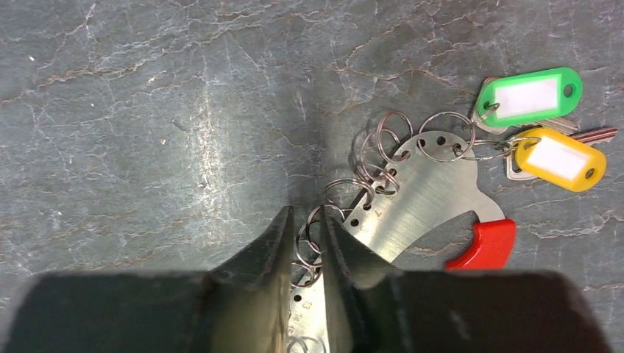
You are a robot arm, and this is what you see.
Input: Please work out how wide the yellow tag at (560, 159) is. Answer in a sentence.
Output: To fit around the yellow tag at (560, 159), the fingers should spread 22 mm.
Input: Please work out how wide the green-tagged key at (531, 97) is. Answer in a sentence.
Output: To fit around the green-tagged key at (531, 97), the fingers should spread 22 mm.
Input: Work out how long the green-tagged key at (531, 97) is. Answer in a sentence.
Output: The object referred to as the green-tagged key at (531, 97) is roughly 49 mm long.
